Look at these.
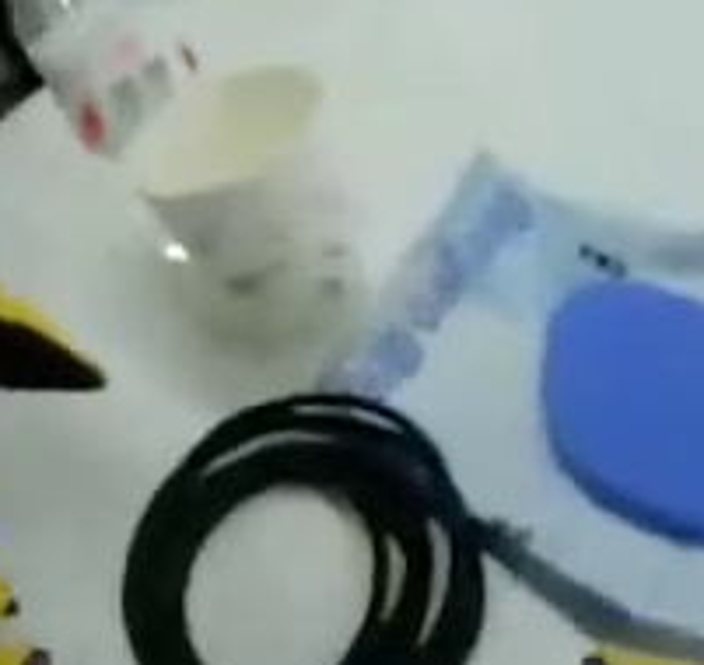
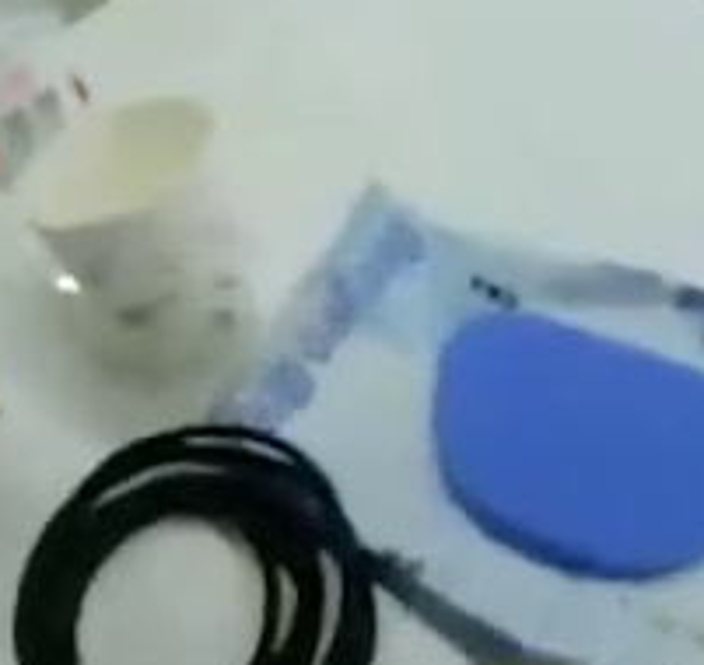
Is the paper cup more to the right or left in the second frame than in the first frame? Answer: Left
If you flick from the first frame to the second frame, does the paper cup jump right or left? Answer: Left
